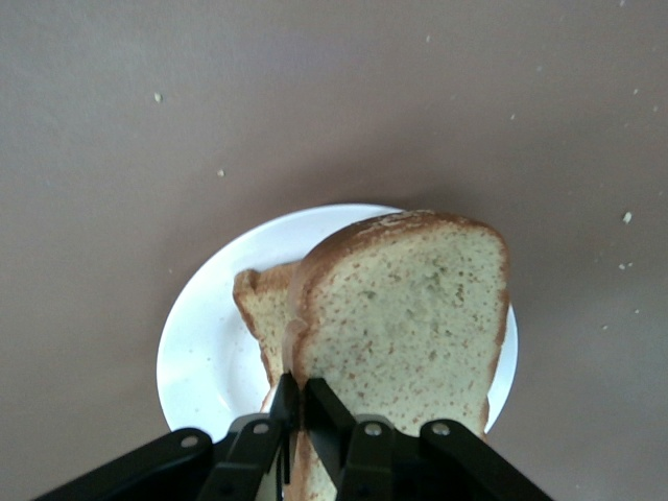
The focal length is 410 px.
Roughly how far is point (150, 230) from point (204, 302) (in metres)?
0.057

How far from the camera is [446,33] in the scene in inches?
8.83

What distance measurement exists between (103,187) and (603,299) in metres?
0.343

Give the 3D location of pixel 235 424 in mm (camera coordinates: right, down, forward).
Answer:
(-31, 53, 125)

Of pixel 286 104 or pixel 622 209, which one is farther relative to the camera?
pixel 622 209

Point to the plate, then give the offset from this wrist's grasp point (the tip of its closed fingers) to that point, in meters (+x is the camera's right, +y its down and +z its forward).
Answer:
[205,346], offset (-0.068, -0.004, 0.077)

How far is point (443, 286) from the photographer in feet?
0.518

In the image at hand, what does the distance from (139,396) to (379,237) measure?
0.224 m

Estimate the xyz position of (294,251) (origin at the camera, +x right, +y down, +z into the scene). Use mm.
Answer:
(-23, -1, 227)

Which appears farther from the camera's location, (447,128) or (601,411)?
(601,411)

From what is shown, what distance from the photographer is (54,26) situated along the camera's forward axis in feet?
0.663

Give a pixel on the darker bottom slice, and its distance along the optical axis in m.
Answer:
(261, 302), 0.222 m

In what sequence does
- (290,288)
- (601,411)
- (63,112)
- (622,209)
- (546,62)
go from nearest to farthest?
(290,288) < (63,112) < (546,62) < (622,209) < (601,411)

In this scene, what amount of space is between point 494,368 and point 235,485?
5.22 inches

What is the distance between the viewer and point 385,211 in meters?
0.218

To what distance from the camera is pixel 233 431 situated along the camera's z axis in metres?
0.121

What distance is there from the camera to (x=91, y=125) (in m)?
0.218

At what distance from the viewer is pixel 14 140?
21.6cm

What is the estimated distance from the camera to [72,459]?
0.286 meters
